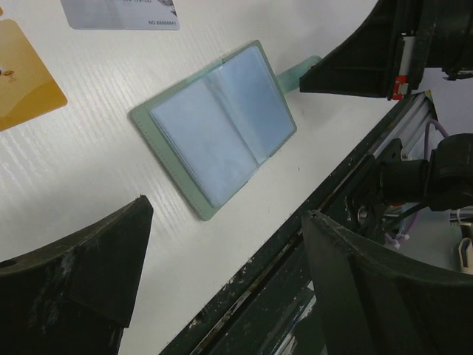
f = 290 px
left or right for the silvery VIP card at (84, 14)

left

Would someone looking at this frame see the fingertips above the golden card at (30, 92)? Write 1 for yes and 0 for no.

0

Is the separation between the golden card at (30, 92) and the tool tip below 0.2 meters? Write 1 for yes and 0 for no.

1

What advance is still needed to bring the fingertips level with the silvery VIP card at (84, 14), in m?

0.129

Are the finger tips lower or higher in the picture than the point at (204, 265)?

higher

